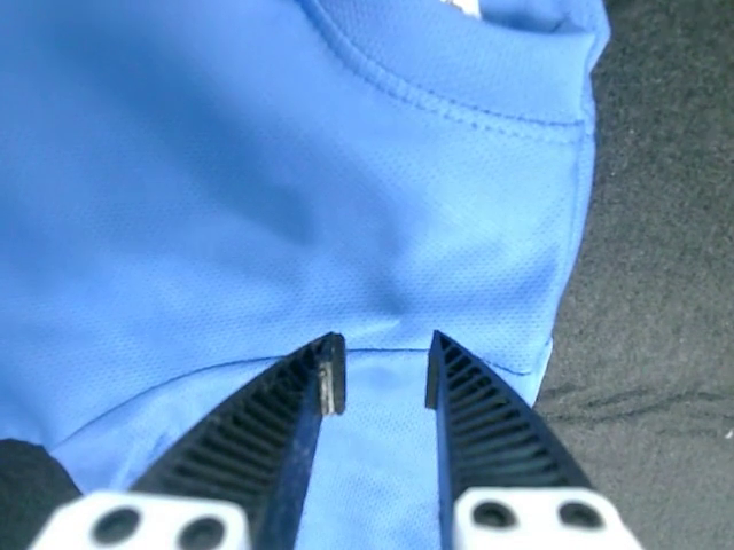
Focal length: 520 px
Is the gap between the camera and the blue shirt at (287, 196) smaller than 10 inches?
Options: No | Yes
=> Yes
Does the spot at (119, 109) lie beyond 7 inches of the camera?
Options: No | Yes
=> No
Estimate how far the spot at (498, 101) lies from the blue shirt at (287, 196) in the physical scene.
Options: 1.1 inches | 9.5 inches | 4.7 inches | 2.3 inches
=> 2.3 inches
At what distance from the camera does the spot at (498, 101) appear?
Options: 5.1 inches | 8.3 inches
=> 5.1 inches
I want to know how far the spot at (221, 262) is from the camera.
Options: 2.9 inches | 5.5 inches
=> 5.5 inches
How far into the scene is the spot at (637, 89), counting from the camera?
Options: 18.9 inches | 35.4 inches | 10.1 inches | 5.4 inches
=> 5.4 inches
